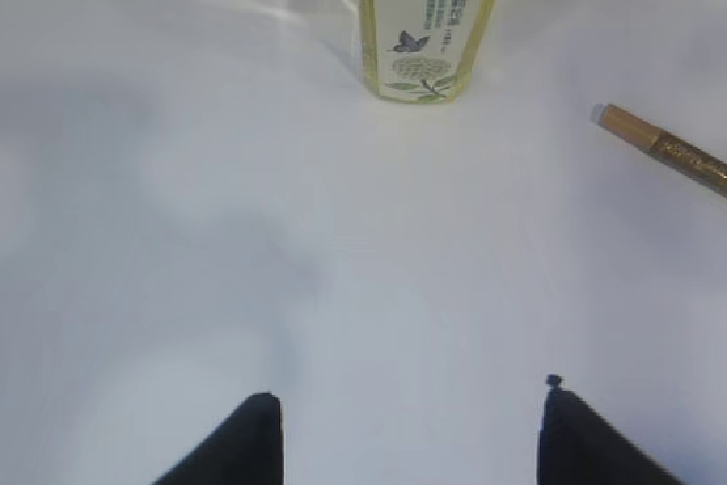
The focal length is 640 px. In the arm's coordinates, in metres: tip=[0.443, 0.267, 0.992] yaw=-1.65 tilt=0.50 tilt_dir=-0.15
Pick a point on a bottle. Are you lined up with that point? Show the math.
Bottle: pixel (425, 29)
Going straight down, the gripper lands at: (387, 383)
Offset right in the picture ≈ 0.013 m
Offset up in the picture ≈ 0.156 m
Picture right, in the arm's axes = (cos(yaw), sin(yaw)) = (cos(-1.65), sin(-1.65)) = (-0.079, -0.997)
Picture up, in the arm's axes = (-sin(yaw), cos(yaw)) = (0.997, -0.079)
Move = offset right * picture right + offset up * picture up = 0.013 * (-0.079, -0.997) + 0.156 * (0.997, -0.079) = (0.155, -0.025) m
New position = tip + move = (0.443, 0.267) + (0.155, -0.025) = (0.598, 0.242) m
Length of the move = sqrt(0.155^2 + (-0.025)^2) = 0.157 m
Lined up (within 0.02 m)? 0.157 >= 0.02, so no
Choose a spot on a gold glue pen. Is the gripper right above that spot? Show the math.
Gold glue pen: pixel (706, 171)
Going straight down, the gripper lands at: (387, 383)
Offset right in the picture ≈ 0.173 m
Offset up in the picture ≈ 0.118 m
Picture right, in the arm's axes = (cos(yaw), sin(yaw)) = (cos(-1.65), sin(-1.65)) = (-0.079, -0.997)
Picture up, in the arm's axes = (-sin(yaw), cos(yaw)) = (0.997, -0.079)
Move = offset right * picture right + offset up * picture up = 0.173 * (-0.079, -0.997) + 0.118 * (0.997, -0.079) = (0.104, -0.182) m
New position = tip + move = (0.443, 0.267) + (0.104, -0.182) = (0.547, 0.085) m
Length of the move = sqrt(0.104^2 + (-0.182)^2) = 0.210 m
Lined up (within 0.02 m)? 0.210 >= 0.02, so no
